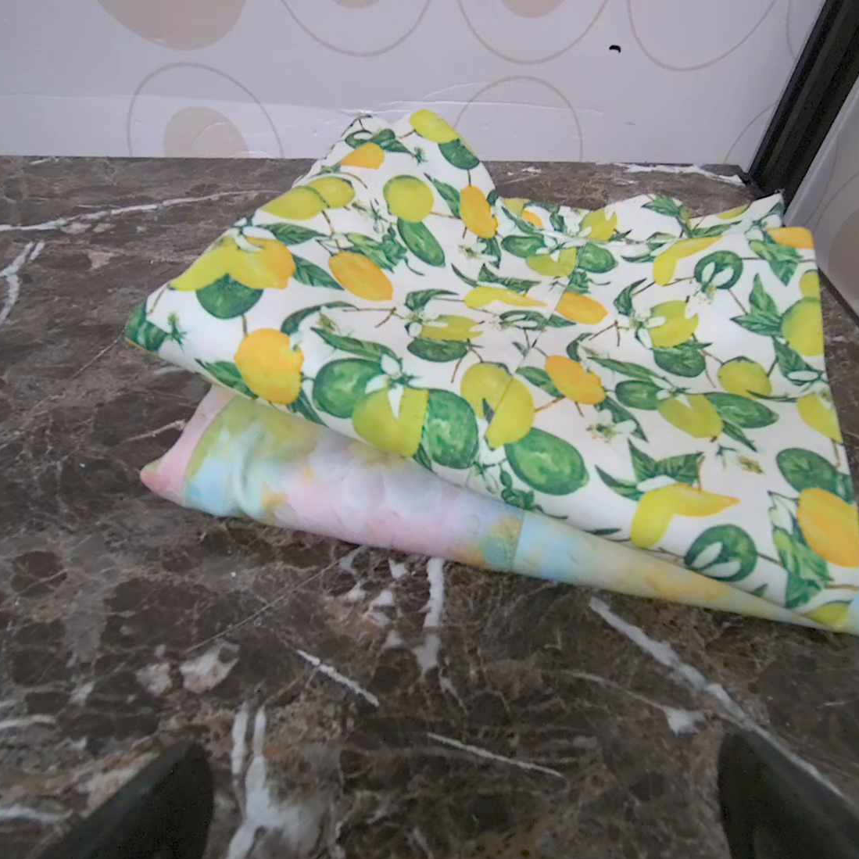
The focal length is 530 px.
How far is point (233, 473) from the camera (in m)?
0.169
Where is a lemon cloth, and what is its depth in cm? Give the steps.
Position in the image: (584, 359)
Endpoints: (169, 283), (834, 411)
Size in the image = √((834 - 169)² + (411 - 283)²) = 677 px
Physical size ≈ 22.3 cm
Distance from the camera = focal length × physical size / size in the image = 530 × 22.3 / 677 = 17.5 cm
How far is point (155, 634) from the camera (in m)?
0.165
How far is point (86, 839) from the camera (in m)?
0.069
